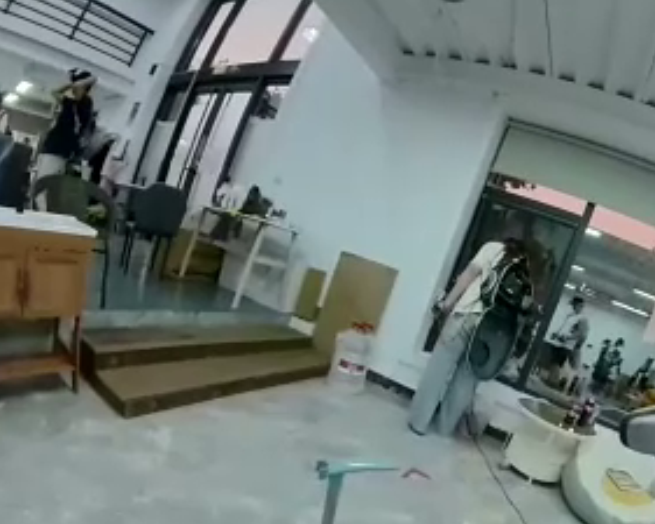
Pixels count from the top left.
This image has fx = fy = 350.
pixel <255, 194> distance to camera - 321 cm
measured distance pixel <243, 438> to the dustpan handle at <329, 520> - 137 cm
the dustpan handle at <329, 520> z distance from camera - 45 cm
depth at pixel <243, 438> - 167 cm
more distant: pixel <285, 112> or pixel <320, 322> - pixel <285, 112>
pixel <560, 466> distance from lens - 162 cm
Euclidean pixel <320, 322>–pixel <374, 164> - 158 cm
far object pixel <497, 57> vs pixel <374, 164> - pixel <374, 164>
